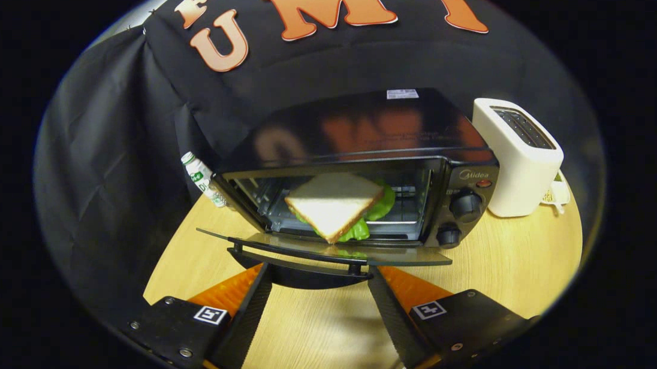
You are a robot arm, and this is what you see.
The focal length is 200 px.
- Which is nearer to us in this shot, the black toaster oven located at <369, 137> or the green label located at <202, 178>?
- Pretty sure it's the black toaster oven.
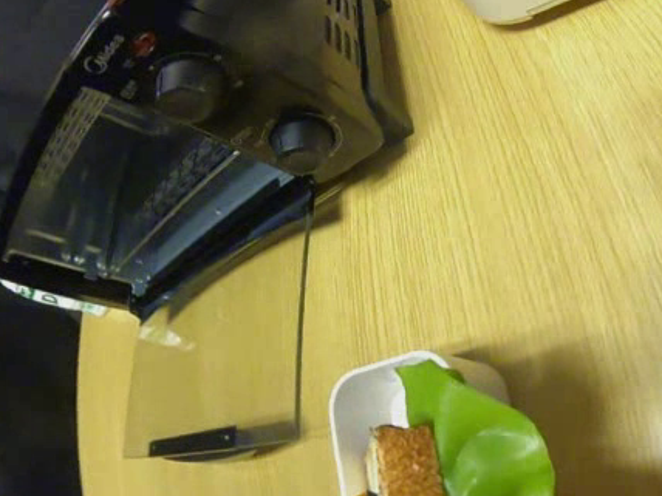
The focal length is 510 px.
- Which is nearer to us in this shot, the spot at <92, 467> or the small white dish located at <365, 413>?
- Pretty sure it's the small white dish located at <365, 413>.
